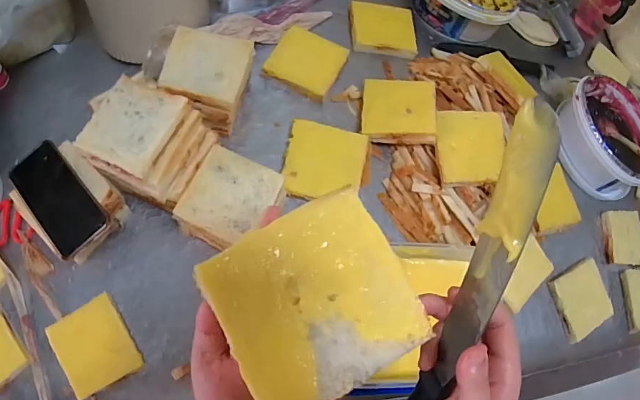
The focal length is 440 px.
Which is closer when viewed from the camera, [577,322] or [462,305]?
[462,305]

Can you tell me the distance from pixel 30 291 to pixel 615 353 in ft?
3.076

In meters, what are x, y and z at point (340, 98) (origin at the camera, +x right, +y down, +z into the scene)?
(0.034, -0.160, 0.683)

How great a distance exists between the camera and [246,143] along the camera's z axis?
0.638 meters

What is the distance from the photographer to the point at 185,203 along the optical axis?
1.722 feet

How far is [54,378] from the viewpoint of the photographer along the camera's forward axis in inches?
19.07

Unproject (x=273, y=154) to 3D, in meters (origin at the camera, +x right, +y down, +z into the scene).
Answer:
(-0.065, -0.065, 0.630)

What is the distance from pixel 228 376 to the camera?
0.250 m

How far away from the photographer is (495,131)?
0.622 m

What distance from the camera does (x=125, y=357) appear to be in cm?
48.6

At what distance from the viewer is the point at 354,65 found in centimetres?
72.5

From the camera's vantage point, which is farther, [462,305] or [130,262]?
[130,262]

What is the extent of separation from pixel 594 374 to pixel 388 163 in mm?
481

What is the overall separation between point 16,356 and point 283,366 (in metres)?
0.470

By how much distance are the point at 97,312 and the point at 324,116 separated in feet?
1.396

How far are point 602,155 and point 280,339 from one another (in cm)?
64.2

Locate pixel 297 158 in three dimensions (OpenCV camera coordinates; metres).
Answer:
(-0.030, -0.058, 0.615)

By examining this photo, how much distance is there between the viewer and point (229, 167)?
1.791 feet

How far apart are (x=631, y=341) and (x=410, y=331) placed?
65.9cm

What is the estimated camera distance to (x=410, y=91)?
666 mm
